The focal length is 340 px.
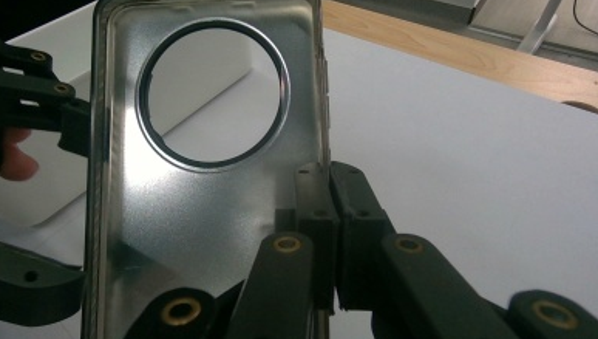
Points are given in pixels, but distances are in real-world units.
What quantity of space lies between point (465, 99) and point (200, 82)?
0.253m

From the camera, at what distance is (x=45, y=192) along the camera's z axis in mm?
252

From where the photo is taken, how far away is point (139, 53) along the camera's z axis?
10.8cm

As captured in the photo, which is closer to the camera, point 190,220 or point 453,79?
point 190,220

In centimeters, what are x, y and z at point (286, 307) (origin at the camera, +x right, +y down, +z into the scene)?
(-0.2, 2.2, 5.3)

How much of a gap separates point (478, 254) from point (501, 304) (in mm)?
33

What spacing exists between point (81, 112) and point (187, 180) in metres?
0.060

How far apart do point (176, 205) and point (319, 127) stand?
49 millimetres

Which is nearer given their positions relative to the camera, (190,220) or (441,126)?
(190,220)

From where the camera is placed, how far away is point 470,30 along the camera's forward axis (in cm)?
148.9

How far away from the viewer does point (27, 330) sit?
217mm

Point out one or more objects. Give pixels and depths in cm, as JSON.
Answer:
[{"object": "phone case", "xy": [200, 181], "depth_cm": 10.0}]

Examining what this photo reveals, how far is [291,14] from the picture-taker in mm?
111

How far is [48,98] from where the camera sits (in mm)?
135

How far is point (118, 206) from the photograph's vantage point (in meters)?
0.098

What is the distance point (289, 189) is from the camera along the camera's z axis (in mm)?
100

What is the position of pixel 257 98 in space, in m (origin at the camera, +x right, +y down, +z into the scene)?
(-0.043, -0.073, 0.344)

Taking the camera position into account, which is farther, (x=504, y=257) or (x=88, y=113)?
(x=504, y=257)
